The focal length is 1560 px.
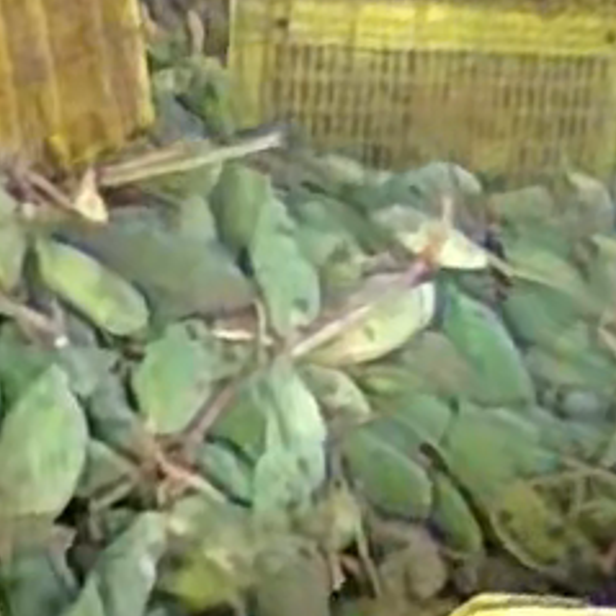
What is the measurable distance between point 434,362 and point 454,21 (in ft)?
3.339

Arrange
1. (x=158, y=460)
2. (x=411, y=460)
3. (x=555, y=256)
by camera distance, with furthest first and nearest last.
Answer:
(x=555, y=256) > (x=411, y=460) > (x=158, y=460)

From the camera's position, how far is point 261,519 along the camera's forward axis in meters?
0.745

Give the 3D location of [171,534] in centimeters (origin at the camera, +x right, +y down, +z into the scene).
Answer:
(-6.5, 10.8, 73.9)

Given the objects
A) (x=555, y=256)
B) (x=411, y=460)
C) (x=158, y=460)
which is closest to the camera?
(x=158, y=460)

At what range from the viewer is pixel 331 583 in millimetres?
755

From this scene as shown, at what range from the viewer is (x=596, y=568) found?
0.903 m

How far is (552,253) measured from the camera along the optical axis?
1.205 metres

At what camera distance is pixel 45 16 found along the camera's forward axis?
1178 mm

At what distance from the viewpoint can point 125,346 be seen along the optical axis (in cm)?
78.0

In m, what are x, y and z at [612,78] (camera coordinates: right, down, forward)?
(0.374, -0.282, 1.907)

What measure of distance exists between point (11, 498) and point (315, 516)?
167mm

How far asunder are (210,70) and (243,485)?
1.101 meters

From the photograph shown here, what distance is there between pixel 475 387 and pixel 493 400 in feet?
0.066

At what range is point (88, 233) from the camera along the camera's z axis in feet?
2.705

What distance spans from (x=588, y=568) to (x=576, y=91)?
3.668ft

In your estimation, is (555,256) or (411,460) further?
(555,256)

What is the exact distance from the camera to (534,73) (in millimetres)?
1910

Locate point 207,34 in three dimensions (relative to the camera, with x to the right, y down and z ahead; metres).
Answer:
(-0.114, -0.312, 1.812)

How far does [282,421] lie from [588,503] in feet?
0.795

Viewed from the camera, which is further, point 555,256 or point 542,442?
point 555,256

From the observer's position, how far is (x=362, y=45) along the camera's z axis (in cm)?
186.6
